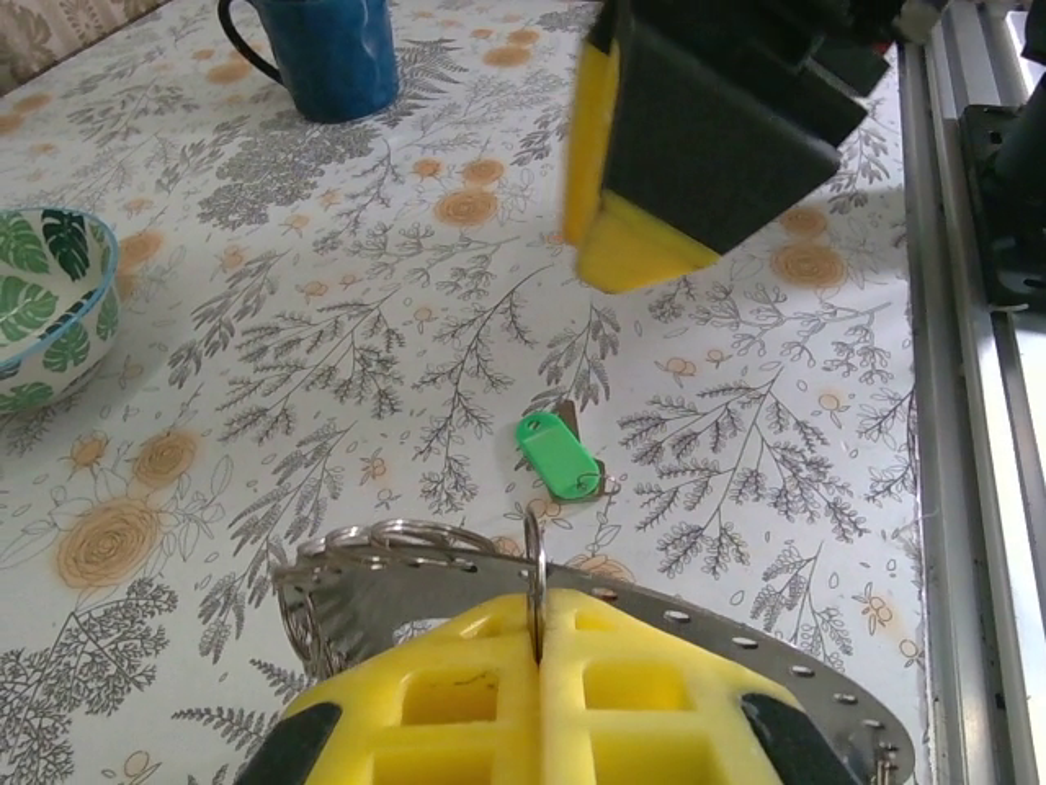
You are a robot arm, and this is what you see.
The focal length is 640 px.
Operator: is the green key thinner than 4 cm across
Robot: Yes.
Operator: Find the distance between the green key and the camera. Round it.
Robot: About 27 cm.
